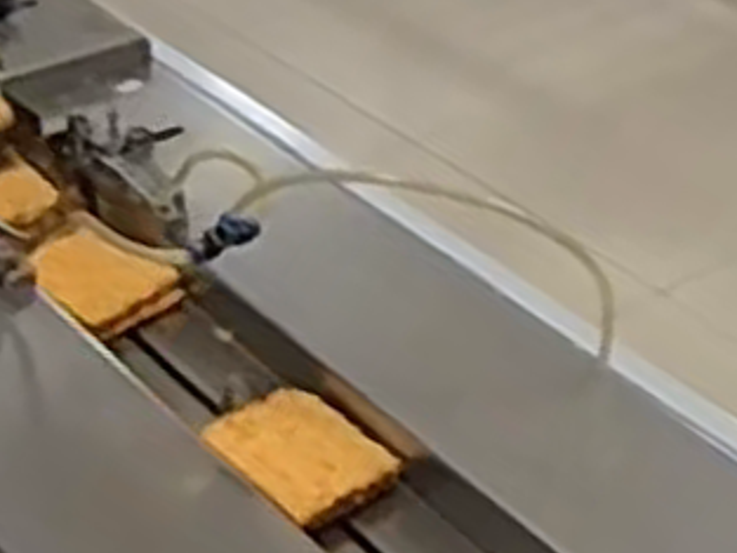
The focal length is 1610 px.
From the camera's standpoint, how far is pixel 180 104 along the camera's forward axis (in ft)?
3.860

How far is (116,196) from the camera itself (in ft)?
3.572

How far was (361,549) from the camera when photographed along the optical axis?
0.831 metres

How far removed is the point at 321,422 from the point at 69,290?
0.197m

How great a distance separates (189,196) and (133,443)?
0.495ft

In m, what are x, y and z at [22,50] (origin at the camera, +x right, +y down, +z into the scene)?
(-0.250, -0.163, 1.206)

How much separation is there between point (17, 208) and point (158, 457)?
0.248 metres

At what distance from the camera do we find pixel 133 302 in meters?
0.998

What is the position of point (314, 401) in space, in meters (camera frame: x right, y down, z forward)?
(-0.030, 0.069, 0.891)

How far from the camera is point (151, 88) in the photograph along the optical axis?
46.26 inches

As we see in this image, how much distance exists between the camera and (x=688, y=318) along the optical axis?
2.112 m

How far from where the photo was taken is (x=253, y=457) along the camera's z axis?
2.835 ft

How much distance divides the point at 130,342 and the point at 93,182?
15.2 cm

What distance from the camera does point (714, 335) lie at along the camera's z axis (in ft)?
6.903

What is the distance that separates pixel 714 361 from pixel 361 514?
1.286 m

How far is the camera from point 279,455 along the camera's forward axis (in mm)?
863

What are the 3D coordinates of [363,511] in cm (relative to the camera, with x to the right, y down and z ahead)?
(-0.3, 12.6, 85.7)
